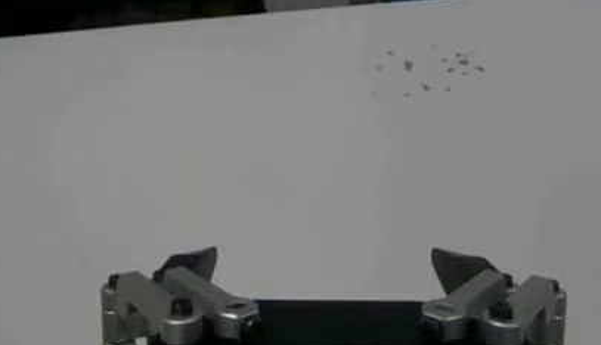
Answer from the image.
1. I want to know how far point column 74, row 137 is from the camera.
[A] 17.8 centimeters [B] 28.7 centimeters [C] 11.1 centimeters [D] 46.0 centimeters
D
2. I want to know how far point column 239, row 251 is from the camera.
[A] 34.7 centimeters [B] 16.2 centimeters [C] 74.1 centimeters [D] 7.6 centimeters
A
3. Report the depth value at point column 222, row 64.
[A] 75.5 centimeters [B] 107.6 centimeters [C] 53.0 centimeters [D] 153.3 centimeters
C
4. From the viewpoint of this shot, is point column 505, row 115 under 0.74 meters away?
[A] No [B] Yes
B
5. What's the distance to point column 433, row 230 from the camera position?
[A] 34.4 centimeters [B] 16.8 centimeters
A
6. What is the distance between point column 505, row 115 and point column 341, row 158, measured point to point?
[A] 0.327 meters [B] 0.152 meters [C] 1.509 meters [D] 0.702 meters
B
